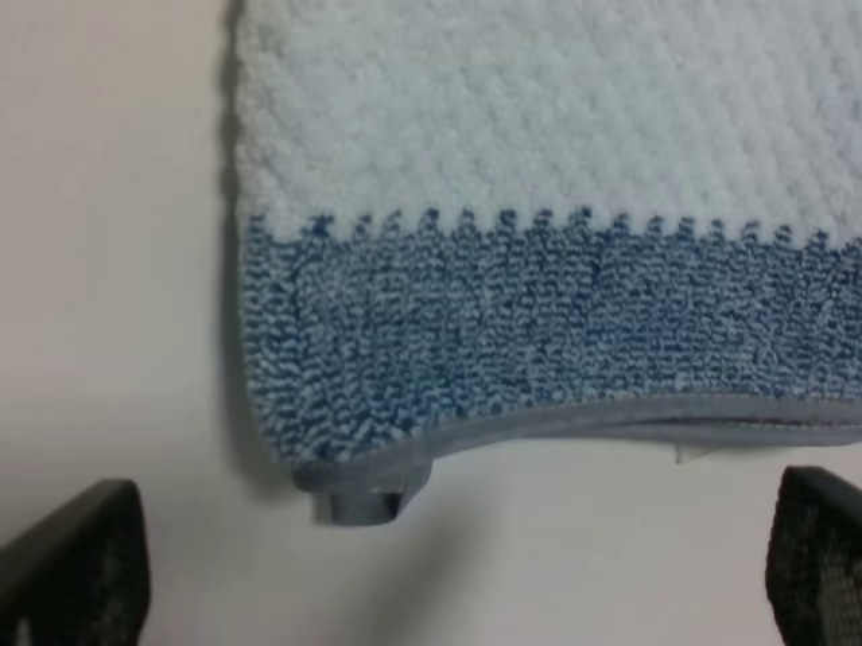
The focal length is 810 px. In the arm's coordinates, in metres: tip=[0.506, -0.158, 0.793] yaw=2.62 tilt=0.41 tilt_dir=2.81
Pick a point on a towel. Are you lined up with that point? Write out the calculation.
Towel: pixel (531, 218)
Spot straight below the gripper: (375, 439)
Gap right in the image ≈ 0.039 m
Gap up in the image ≈ 0.037 m
Image right, in the arm's axes = (cos(yaw), sin(yaw)) = (cos(2.62), sin(2.62)) = (-0.867, 0.498)
Image up, in the arm's axes = (-sin(yaw), cos(yaw)) = (-0.498, -0.867)
Move = gap right · image right + gap up · image up = 0.039 · (-0.867, 0.498) + 0.037 · (-0.498, -0.867) = (-0.052, -0.013) m
New position = tip + move = (0.506, -0.158) + (-0.052, -0.013) = (0.454, -0.171) m
Distance to move = √((-0.052)² + (-0.013)²) = 0.054 m
Lined up (within 0.02 m)? 0.054 ≥ 0.02, so no
